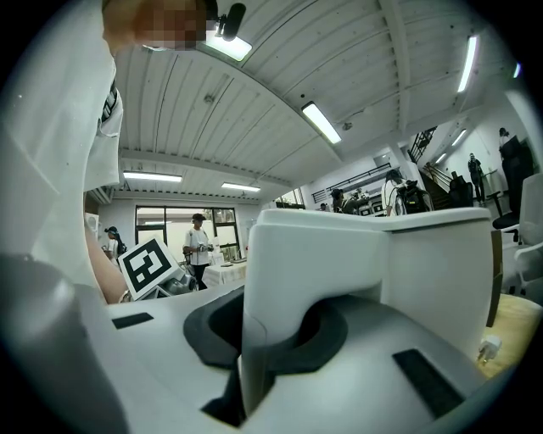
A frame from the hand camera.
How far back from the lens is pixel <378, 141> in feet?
7.8 feet.

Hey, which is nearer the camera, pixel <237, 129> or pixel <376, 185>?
Pixel <237, 129>.

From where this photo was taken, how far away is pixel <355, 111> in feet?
5.6 feet.

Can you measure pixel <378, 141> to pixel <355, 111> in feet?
4.5 feet.

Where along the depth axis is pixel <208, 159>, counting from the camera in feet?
8.2 feet.

